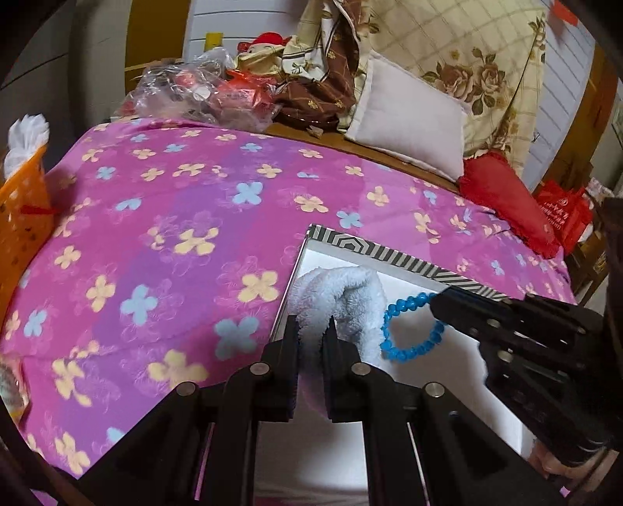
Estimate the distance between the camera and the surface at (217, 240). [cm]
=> ~24.0 centimeters.
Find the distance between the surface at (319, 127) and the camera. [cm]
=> ~58.7 centimeters.
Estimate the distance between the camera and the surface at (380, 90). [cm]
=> ~58.1 centimeters.
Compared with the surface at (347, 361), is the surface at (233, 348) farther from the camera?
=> Yes.
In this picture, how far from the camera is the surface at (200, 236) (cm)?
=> ~23.9 centimeters.
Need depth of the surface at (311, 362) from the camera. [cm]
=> ~10.2 centimeters.
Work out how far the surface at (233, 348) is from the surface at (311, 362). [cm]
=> ~9.9 centimeters.
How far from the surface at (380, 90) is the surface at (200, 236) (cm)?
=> ~69.1 centimeters.
